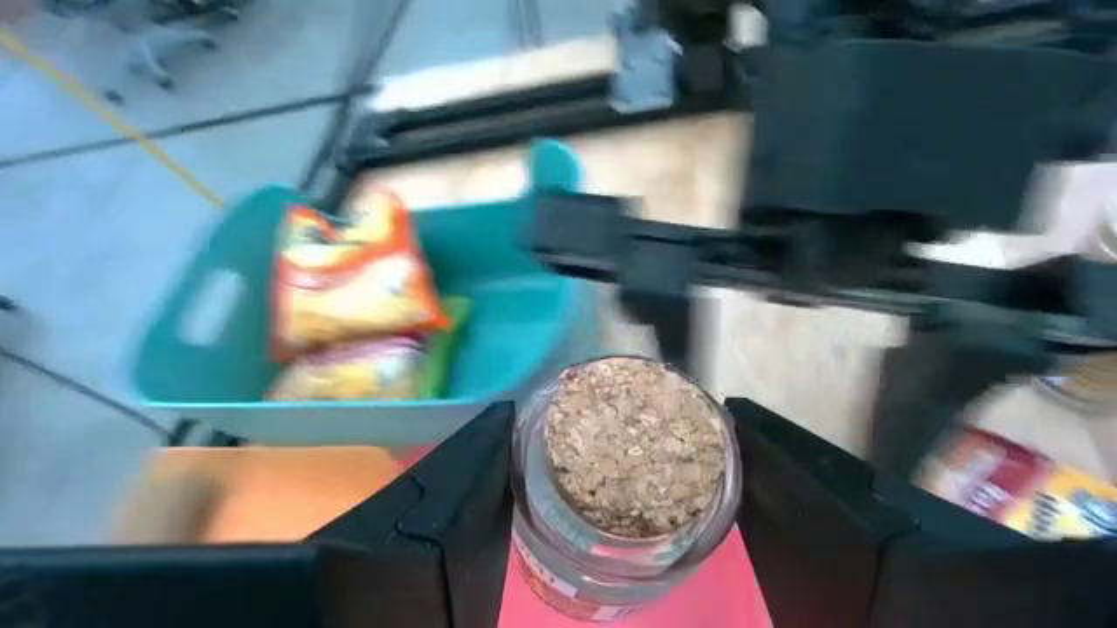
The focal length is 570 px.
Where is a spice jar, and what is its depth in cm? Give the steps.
Pixel: (625, 463)
Edges: (514, 490), (741, 485)
Size in pixels = √((741 − 514)² + (490 − 485)²) = 227 px
Actual size ≈ 3.6 cm
Depth = focal length × actual size / size in pixels = 570 × 3.6 / 227 = 9.0 cm
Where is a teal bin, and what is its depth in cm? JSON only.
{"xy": [203, 368], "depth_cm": 37.0}
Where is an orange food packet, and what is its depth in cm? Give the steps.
Pixel: (355, 285)
Edges: (275, 282), (421, 253)
Size in pixels = √((421 − 275)² + (282 − 253)²) = 149 px
Actual size ≈ 10.1 cm
Depth = focal length × actual size / size in pixels = 570 × 10.1 / 149 = 38.6 cm
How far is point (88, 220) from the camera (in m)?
2.431
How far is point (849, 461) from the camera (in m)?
0.076
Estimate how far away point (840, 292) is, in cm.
16.2
